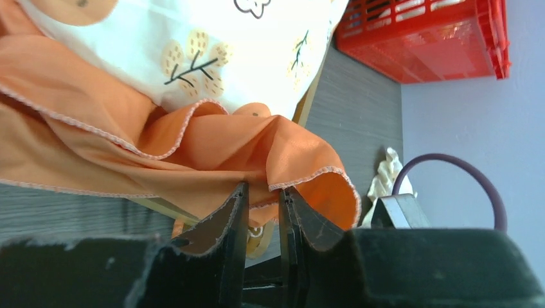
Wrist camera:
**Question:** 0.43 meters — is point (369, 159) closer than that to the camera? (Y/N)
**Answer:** N

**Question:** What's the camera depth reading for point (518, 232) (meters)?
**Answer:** 0.655

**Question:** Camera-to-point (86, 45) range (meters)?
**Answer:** 0.119

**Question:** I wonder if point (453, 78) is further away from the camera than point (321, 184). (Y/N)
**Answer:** Y

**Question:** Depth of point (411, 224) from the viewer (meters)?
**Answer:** 0.168

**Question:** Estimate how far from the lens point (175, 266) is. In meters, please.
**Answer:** 0.041

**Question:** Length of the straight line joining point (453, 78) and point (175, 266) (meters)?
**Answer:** 0.833

